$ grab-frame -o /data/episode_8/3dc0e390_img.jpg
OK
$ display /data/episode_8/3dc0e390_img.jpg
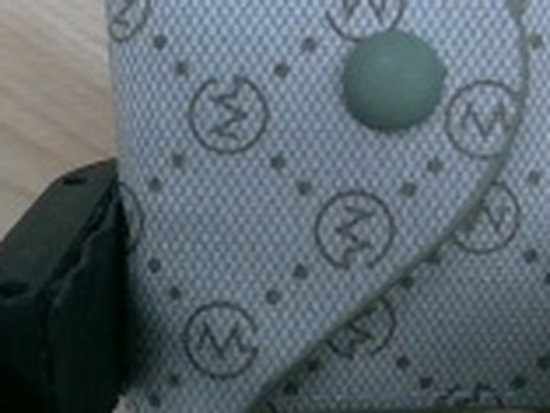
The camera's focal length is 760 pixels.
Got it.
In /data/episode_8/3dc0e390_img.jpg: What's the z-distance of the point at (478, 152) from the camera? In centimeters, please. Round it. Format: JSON {"value_cm": 8}
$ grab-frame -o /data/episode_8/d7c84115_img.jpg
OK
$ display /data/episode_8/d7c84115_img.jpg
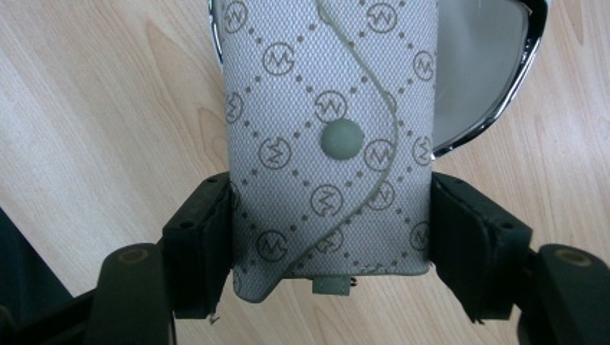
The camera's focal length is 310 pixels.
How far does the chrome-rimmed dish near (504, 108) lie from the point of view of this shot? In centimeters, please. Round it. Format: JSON {"value_cm": 12}
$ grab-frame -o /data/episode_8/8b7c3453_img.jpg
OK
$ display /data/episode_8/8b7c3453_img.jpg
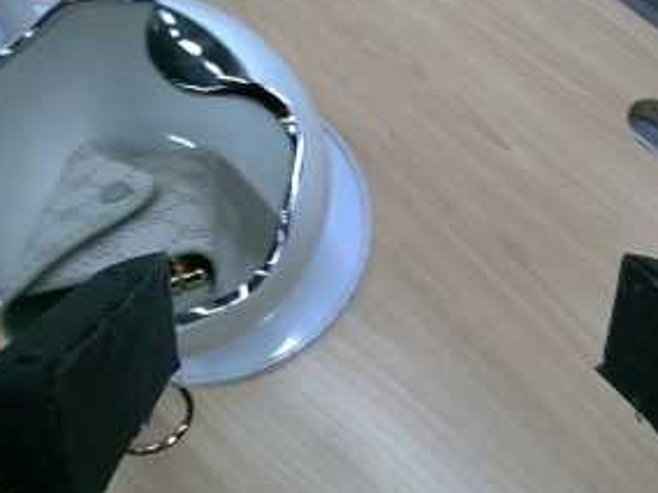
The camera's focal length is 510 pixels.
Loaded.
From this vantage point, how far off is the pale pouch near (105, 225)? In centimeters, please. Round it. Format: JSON {"value_cm": 16}
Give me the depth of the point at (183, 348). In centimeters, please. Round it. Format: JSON {"value_cm": 16}
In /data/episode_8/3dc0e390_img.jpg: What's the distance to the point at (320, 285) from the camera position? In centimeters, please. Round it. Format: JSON {"value_cm": 8}
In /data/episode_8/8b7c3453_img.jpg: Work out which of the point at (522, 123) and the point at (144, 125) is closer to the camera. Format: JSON {"value": "point at (144, 125)"}
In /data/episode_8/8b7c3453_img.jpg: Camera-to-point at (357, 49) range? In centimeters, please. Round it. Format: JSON {"value_cm": 32}
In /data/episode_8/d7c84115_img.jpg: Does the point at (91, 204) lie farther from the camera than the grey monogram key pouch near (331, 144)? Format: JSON {"value": true}
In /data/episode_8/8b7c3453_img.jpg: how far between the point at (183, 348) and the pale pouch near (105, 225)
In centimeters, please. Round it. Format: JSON {"value_cm": 5}
